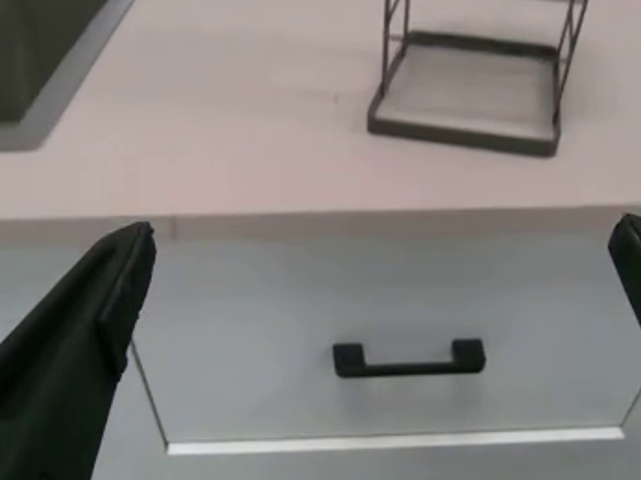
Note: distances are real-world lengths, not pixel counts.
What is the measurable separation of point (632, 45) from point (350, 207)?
1.038ft

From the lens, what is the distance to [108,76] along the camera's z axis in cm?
42.3

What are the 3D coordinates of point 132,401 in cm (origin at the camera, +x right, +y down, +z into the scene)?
(-13.1, 11.3, 42.0)

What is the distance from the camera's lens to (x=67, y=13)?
2.107ft

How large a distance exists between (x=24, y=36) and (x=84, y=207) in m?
0.446

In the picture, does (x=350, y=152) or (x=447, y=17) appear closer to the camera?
(x=350, y=152)

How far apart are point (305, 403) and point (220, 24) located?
1.006 feet

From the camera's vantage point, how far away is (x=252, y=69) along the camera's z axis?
0.431 m

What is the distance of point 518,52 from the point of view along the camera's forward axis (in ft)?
1.458

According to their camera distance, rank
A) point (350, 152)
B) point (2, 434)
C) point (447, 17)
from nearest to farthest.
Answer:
point (2, 434) → point (350, 152) → point (447, 17)

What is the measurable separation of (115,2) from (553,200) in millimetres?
417

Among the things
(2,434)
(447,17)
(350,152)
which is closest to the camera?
(2,434)

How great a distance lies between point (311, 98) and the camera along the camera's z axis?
39.5cm

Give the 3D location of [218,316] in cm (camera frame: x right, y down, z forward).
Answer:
(-6.2, 4.7, 36.9)

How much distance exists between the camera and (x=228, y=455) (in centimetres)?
45.9

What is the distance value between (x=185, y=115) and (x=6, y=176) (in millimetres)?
107

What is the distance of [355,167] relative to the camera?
332 millimetres

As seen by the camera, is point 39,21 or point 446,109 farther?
point 39,21

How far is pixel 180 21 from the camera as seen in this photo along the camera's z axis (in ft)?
1.668

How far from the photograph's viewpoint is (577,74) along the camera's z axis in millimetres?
428

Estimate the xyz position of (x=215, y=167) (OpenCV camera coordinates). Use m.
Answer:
(-0.057, -0.038, 0.331)

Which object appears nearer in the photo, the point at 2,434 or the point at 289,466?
the point at 2,434

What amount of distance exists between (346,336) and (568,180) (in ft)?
0.532
